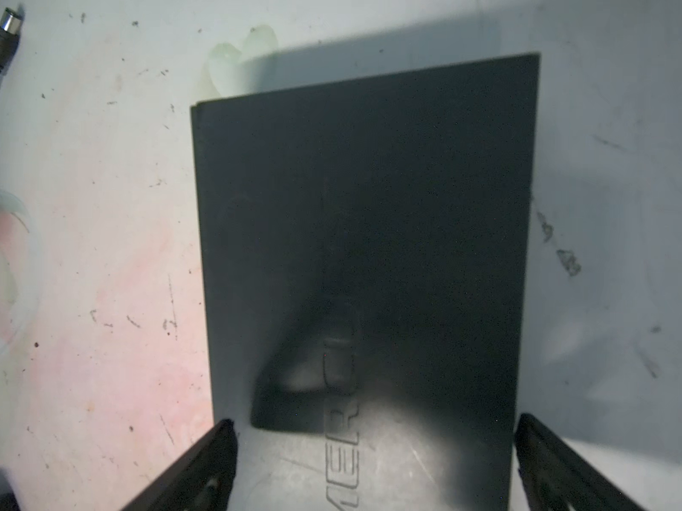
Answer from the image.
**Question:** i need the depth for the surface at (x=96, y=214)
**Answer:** about 166 mm

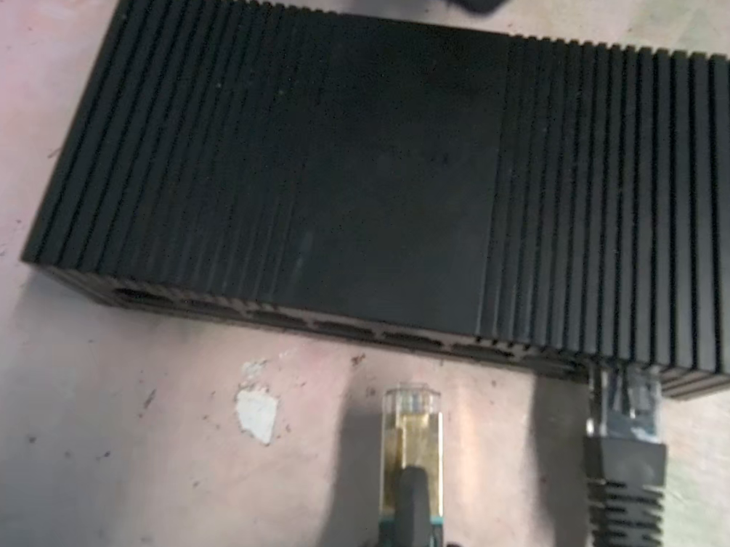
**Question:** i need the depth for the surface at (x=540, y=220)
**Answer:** about 96 mm

